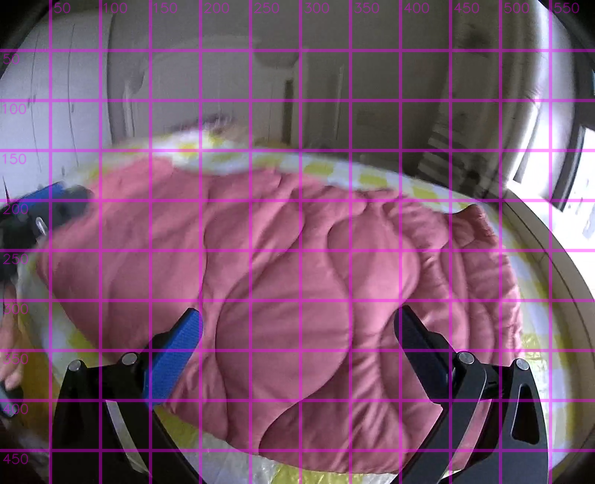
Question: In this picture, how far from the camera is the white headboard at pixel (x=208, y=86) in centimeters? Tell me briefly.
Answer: About 109.0 centimetres.

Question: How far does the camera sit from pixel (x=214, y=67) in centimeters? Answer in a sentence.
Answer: Its depth is about 100.8 centimetres.

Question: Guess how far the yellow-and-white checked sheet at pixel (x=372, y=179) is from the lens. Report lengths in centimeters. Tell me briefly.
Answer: About 44.9 centimetres.

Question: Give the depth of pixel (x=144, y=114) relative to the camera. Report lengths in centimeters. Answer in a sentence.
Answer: Pixel (x=144, y=114) sits about 127.8 centimetres away.

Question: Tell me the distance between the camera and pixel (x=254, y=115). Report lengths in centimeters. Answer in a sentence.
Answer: I'd estimate 116.8 centimetres.

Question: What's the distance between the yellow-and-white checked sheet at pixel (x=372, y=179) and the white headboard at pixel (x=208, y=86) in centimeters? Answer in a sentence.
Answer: My estimate is 127.6 centimetres.

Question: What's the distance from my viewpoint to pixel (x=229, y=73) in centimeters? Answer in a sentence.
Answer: Pixel (x=229, y=73) sits about 102.5 centimetres away.

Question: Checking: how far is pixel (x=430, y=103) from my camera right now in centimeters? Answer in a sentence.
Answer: It's 86.8 centimetres away.

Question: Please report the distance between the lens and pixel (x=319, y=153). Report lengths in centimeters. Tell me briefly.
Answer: Maybe 111.0 centimetres.

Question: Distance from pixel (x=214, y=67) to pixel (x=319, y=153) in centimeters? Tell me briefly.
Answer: Close to 86.2 centimetres.

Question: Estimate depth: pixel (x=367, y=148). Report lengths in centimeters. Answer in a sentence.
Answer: It's about 114.5 centimetres away.

